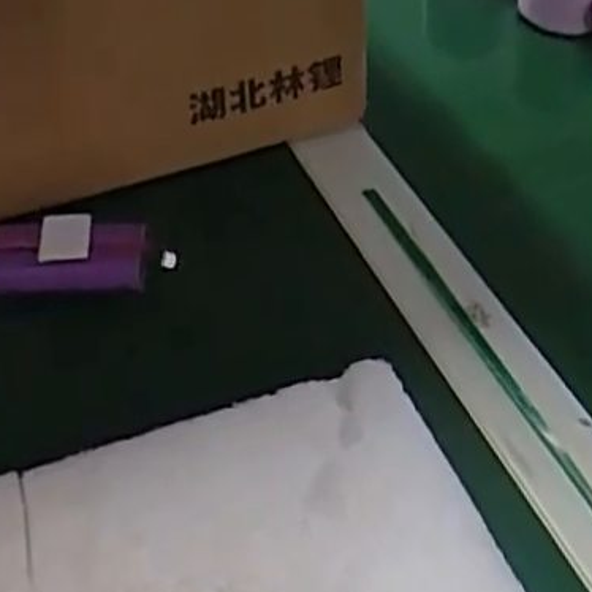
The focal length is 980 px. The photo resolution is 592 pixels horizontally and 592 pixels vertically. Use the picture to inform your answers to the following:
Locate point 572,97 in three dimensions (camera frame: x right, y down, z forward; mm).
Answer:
(174, -125, 617)

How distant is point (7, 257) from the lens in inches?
16.44

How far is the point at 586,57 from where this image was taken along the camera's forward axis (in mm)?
596

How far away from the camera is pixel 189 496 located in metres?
0.34

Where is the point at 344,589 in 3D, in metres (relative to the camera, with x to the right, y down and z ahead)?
(0.015, 0.093, 0.309)

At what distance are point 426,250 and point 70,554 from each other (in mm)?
210

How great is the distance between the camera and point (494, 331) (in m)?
0.41

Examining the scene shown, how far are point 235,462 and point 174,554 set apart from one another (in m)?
0.04

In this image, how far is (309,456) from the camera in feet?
1.13

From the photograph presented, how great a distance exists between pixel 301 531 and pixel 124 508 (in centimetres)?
6.1

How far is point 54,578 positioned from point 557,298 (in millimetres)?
531

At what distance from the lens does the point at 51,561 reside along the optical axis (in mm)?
318

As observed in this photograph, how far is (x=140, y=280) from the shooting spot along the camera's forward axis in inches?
16.64

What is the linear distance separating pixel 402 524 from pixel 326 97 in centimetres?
24.8

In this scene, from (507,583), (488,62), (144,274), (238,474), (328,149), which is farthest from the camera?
(488,62)

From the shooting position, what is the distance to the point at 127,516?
13.05 inches

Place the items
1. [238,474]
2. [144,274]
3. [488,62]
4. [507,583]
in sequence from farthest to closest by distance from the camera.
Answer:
[488,62] > [144,274] > [238,474] > [507,583]

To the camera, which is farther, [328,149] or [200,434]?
[328,149]

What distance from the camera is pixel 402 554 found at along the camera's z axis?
315 mm

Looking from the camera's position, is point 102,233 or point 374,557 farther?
point 102,233

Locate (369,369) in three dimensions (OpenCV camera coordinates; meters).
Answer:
(0.028, 0.028, 0.372)

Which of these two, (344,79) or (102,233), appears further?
(344,79)
